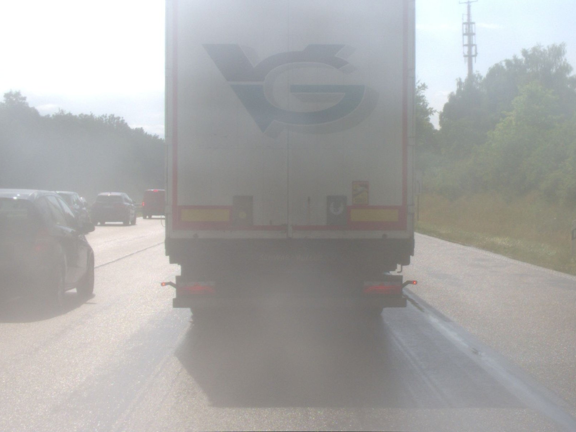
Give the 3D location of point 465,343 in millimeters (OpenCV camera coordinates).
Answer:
(1829, 1303, 12717)

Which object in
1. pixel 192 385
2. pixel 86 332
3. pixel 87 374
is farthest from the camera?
pixel 86 332

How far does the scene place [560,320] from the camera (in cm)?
1498

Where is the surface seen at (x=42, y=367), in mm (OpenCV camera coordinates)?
(-2118, 1296, 10662)

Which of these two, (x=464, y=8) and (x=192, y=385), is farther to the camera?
(x=464, y=8)

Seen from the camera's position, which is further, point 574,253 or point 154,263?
point 574,253

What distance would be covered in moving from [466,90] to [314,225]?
2.05 meters

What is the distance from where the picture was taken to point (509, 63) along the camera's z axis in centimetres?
1203

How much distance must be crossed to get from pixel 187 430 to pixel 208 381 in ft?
6.92

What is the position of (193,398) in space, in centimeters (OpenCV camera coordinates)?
(-70, 133, 908)

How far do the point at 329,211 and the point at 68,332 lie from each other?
10.3 ft

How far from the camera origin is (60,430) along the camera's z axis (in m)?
7.79

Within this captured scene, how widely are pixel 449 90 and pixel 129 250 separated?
354cm

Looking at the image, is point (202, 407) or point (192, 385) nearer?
point (202, 407)

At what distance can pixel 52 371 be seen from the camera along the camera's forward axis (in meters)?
10.5

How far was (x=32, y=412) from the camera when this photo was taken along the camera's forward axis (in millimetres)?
8614

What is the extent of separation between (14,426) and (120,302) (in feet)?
14.4

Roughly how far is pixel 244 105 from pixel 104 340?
273cm

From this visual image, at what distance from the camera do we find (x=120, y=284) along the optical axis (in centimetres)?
1212

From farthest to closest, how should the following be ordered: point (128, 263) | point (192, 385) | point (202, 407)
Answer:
1. point (128, 263)
2. point (192, 385)
3. point (202, 407)

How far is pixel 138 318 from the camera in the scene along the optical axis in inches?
478

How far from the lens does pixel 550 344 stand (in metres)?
12.6

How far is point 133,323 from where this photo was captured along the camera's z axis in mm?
12169
